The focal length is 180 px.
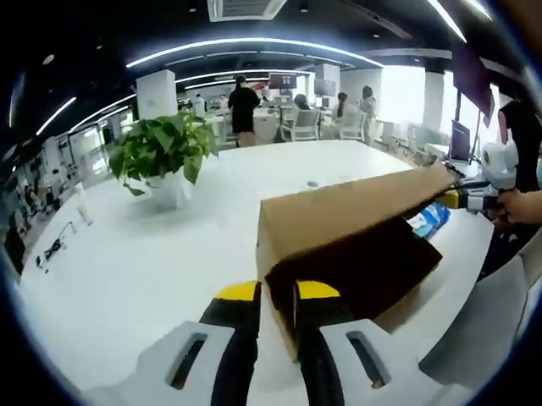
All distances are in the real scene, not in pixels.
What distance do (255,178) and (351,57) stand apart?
5.853 m

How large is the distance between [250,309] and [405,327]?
30.7cm

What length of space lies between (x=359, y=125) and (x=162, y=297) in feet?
11.365

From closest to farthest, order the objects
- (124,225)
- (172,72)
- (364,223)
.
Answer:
(364,223)
(124,225)
(172,72)

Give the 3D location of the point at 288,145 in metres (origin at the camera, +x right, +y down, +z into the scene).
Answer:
(0.068, -0.343, 1.063)

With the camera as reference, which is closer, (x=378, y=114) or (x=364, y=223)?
(x=364, y=223)

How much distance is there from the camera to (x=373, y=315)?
0.704 feet

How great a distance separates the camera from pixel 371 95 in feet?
9.040

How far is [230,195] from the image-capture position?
571mm

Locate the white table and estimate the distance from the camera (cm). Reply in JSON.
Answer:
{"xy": [127, 254], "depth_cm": 33.5}

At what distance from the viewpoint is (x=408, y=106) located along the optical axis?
342.0cm

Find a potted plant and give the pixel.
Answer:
[161,152]

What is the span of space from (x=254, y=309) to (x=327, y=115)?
13.967 ft

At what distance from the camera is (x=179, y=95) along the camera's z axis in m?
4.989

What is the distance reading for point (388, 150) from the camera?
3.772 metres

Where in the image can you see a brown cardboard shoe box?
(356, 220)

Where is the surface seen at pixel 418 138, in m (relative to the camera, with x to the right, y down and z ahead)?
(2.943, -1.319, 2.676)

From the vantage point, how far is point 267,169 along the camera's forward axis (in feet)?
2.455

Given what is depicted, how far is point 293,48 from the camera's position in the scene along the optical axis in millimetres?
3668

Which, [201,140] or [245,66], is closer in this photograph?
[201,140]
